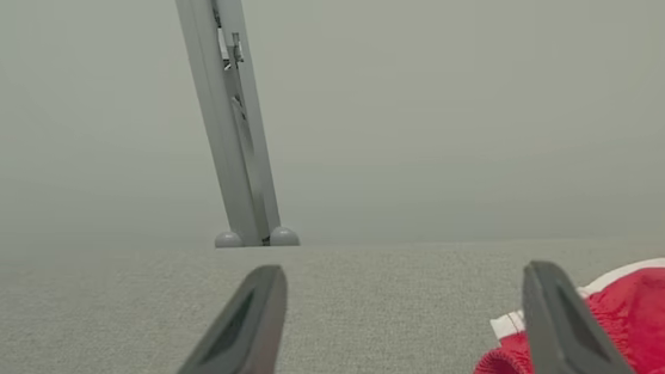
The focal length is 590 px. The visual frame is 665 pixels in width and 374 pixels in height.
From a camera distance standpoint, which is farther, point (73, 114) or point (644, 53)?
point (73, 114)

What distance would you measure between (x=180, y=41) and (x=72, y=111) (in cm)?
18.0

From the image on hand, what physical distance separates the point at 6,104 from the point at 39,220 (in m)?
0.166

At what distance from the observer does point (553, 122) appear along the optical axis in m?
0.681

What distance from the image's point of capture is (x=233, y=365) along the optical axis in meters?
0.082

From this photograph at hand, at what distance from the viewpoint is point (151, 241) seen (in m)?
0.852

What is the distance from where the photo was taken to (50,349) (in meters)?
0.391

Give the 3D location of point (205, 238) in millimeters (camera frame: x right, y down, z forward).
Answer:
(-175, 73, 835)

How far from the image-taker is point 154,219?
83.7 centimetres

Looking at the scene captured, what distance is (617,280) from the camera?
254 mm

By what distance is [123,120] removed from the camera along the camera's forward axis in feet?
2.575

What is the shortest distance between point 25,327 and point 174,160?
0.397 meters

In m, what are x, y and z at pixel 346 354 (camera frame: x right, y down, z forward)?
(0.008, 0.101, 0.349)

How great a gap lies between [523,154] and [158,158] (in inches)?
18.34

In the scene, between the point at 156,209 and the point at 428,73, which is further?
the point at 156,209

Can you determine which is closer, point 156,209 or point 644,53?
point 644,53

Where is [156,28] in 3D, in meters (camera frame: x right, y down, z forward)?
(-0.204, -0.183, 0.729)

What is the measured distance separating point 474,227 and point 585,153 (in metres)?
0.167

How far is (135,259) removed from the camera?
1.712ft

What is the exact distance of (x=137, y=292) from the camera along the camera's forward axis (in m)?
0.456

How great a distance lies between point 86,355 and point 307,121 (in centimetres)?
43.2
